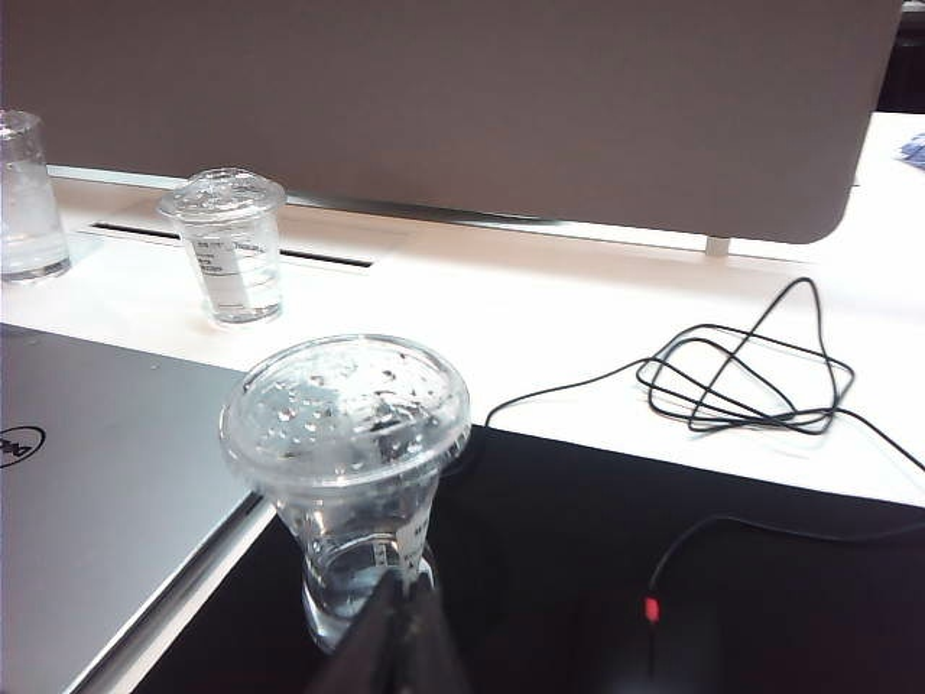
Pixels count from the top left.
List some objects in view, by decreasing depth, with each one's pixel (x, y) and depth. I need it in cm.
1. clear drinking glass: [33, 242], 63.0 cm
2. silver laptop: [743, 119], 57.6 cm
3. clear plastic cup: [224, 219], 49.6 cm
4. black cable: [672, 393], 45.2 cm
5. silver laptop: [113, 476], 37.2 cm
6. black mat: [547, 553], 33.5 cm
7. clear drinking glass: [350, 438], 22.4 cm

